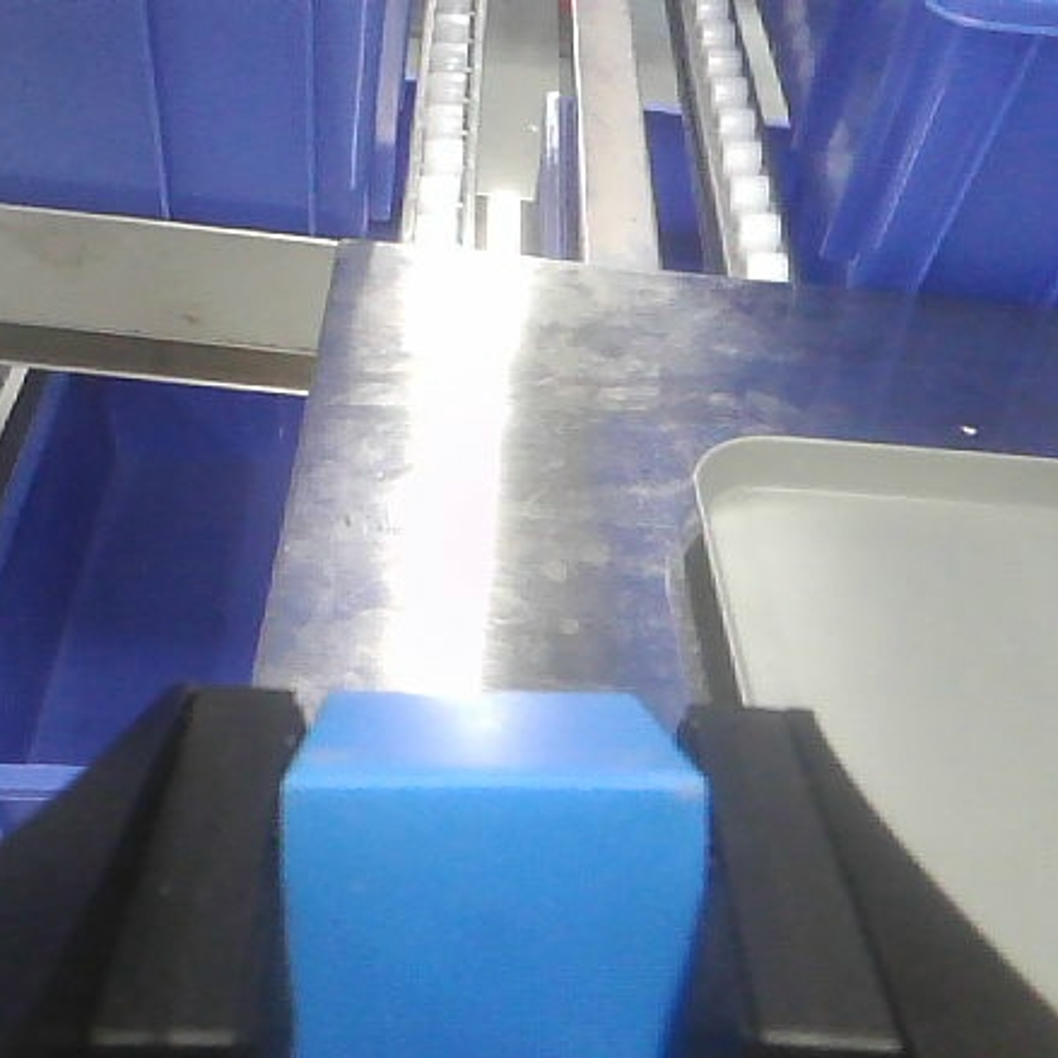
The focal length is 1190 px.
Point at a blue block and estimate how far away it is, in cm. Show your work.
Position in the image: (495, 926)
Edge pixels: (284, 923), (696, 926)
Span in pixels = √((696 - 284)² + (926 - 923)²) = 412 px
True span ≈ 3.2 cm
Depth = focal length × true span / span in pixels = 1190 × 3.2 / 412 = 9.2 cm
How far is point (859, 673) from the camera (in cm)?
35.8
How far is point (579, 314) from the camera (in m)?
0.513
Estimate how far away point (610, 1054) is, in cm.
9.5
